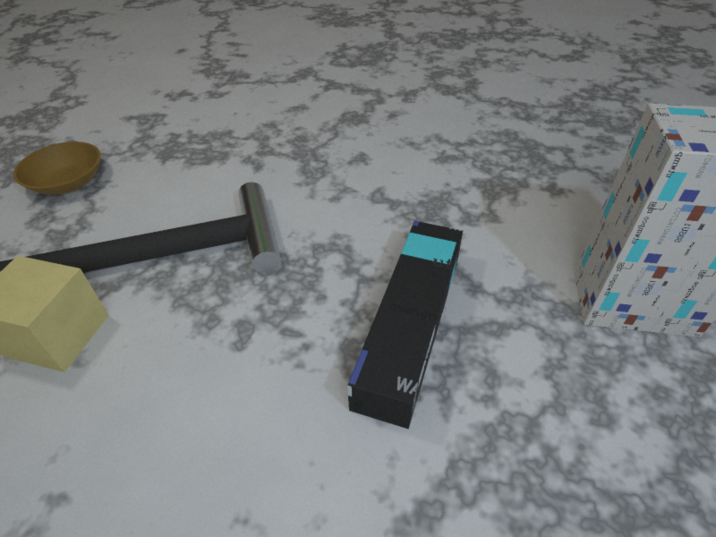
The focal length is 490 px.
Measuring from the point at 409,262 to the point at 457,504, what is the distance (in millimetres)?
187

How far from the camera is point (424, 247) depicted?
0.431 m

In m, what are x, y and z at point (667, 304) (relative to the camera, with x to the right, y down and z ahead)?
(0.241, 0.028, 0.385)

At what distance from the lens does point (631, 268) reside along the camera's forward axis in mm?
364

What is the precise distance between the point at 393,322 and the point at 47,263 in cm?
27.9

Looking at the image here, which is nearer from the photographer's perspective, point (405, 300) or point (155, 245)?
point (405, 300)

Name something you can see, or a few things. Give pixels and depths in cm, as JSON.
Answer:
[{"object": "box", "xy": [405, 327], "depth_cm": 37.2}, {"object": "bowl", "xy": [58, 167], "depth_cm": 58.2}, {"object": "hammer", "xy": [183, 240], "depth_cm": 46.8}]

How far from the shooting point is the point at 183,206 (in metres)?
0.537

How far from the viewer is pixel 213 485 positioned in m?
0.331

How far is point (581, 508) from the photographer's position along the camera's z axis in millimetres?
316

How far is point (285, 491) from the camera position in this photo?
1.073 ft

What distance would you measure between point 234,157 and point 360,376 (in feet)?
1.200

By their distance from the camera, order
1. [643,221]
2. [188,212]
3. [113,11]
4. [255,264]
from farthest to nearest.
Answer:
[113,11] → [188,212] → [255,264] → [643,221]

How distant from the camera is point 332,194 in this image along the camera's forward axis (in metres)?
0.546

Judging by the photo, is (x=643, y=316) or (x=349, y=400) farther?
(x=643, y=316)

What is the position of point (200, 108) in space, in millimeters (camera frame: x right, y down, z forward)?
(-219, -221, 685)

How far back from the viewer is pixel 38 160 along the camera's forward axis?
572 mm

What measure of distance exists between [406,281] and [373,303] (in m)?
0.047
